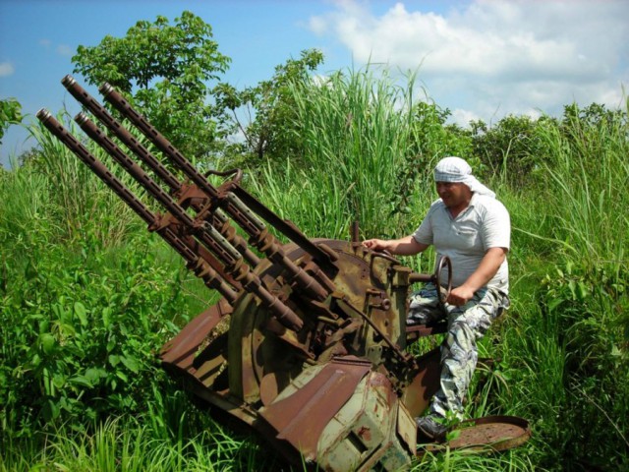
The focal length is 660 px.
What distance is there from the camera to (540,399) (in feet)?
16.5

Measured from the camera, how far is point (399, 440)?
3783mm

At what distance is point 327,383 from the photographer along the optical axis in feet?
12.0

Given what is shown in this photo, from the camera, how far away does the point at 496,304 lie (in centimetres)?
479

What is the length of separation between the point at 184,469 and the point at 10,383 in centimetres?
126

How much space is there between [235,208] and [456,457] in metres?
2.04

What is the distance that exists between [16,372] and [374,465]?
2.31 m

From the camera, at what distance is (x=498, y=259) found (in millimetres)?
4547

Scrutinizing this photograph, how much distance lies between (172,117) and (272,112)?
7.64 feet

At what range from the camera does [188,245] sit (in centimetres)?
424

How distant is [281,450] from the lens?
3.56 metres

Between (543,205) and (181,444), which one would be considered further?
(543,205)

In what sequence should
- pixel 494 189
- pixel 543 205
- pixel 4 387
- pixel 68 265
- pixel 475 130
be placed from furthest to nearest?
1. pixel 475 130
2. pixel 494 189
3. pixel 543 205
4. pixel 68 265
5. pixel 4 387

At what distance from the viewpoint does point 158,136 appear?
14.5 ft

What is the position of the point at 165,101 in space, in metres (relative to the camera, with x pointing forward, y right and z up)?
(14.43, -3.25, 2.93)

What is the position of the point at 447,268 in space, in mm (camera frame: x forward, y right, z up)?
(4930, 993, -246)

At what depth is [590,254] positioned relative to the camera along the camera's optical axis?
215 inches

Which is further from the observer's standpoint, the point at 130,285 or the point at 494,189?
the point at 494,189

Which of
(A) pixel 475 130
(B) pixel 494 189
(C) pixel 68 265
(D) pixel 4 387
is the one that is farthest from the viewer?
(A) pixel 475 130

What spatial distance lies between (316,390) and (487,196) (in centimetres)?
207

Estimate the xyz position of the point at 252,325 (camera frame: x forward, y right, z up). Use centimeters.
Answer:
(399, -38, -54)

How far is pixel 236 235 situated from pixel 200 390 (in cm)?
106

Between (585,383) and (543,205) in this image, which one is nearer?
(585,383)
